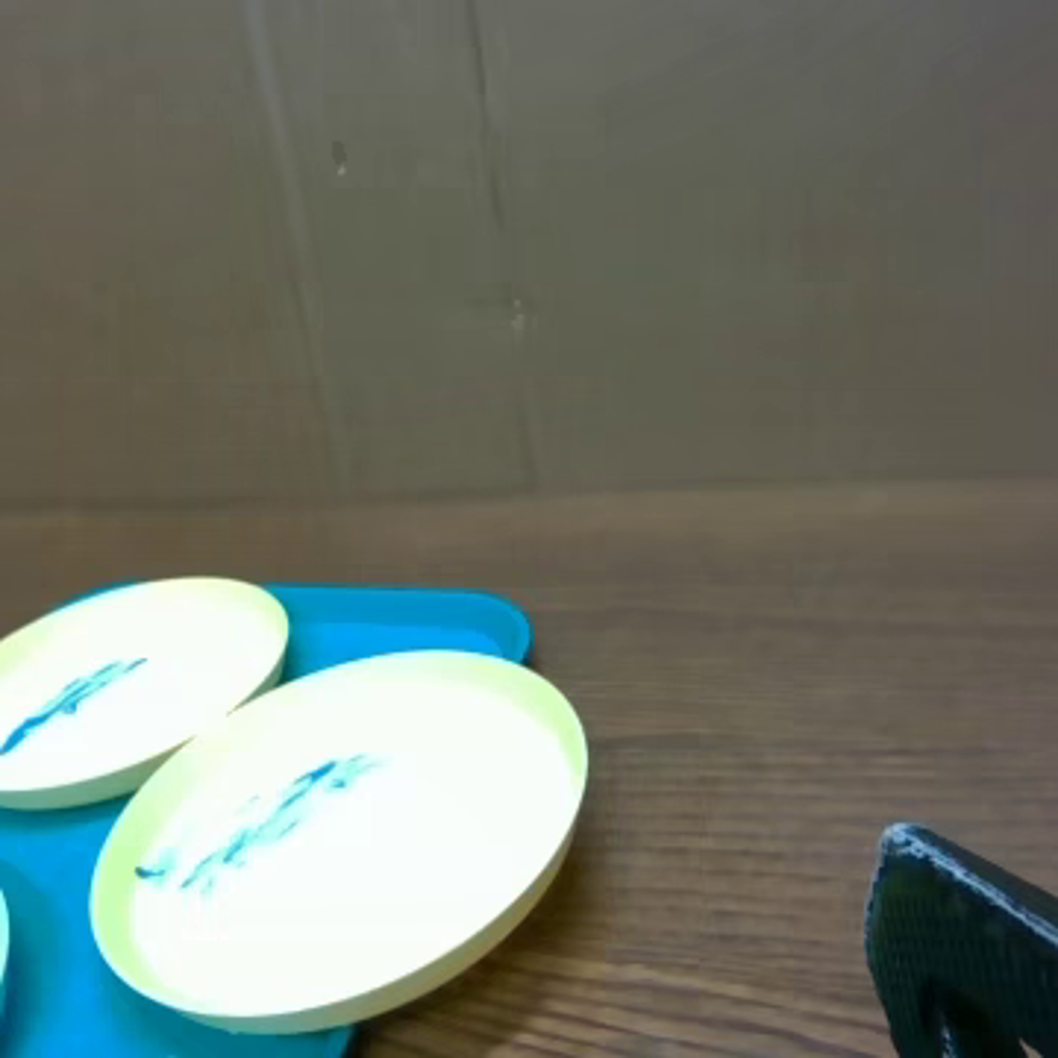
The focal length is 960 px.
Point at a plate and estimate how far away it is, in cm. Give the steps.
Pixel: (336, 847)
Edge pixels: (107, 962), (580, 725)
Apparent size = √((580 - 107)² + (962 - 725)²) = 529 px
True size ≈ 18.0 cm
Distance = focal length · true size / apparent size = 960 · 18.0 / 529 = 32.7 cm
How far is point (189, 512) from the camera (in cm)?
73.4
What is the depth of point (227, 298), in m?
0.672
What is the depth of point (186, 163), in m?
0.640
